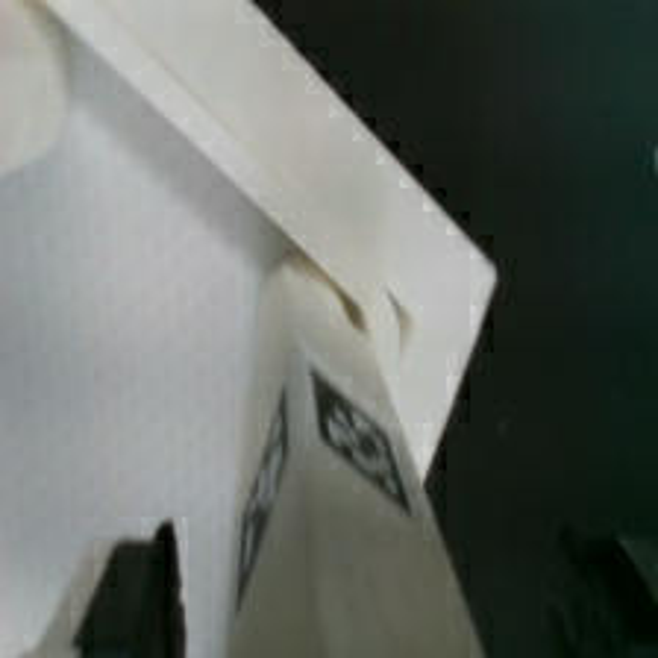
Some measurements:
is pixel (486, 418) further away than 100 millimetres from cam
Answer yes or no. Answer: Yes.
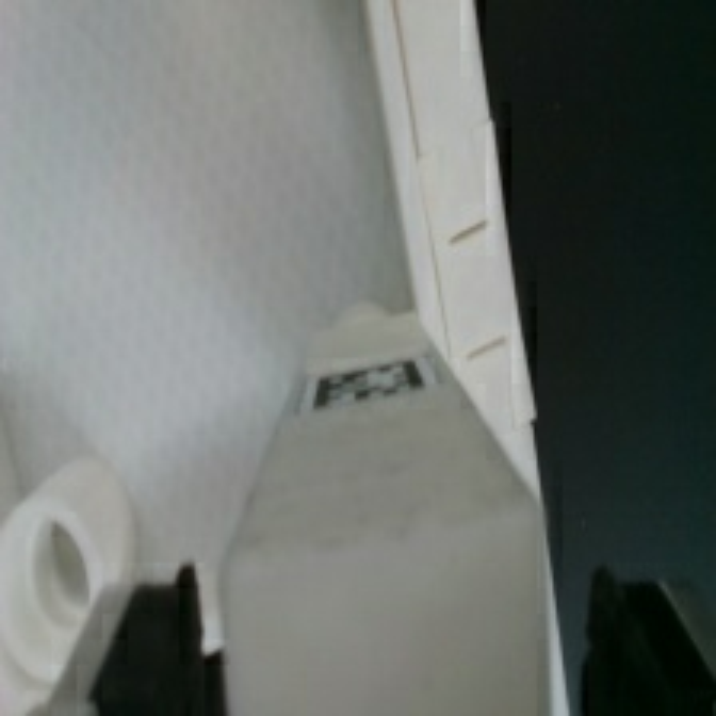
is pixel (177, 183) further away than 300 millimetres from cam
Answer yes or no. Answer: No.
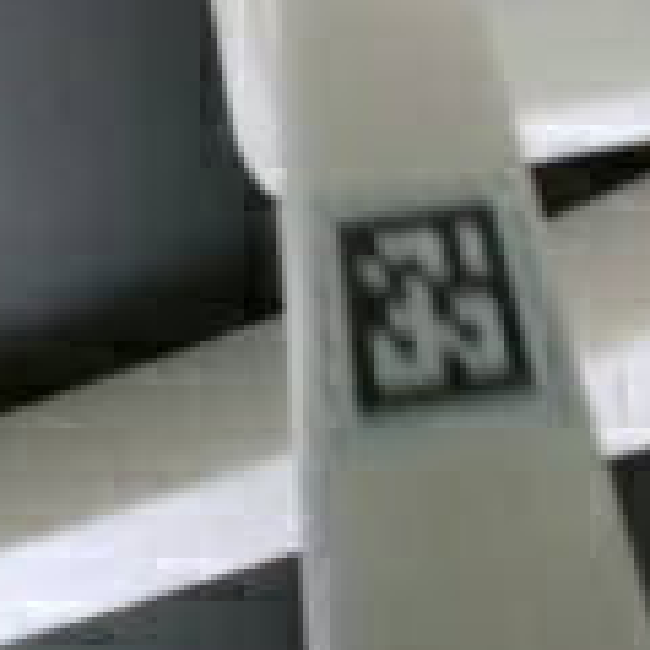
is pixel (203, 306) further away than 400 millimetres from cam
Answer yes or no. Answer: No.
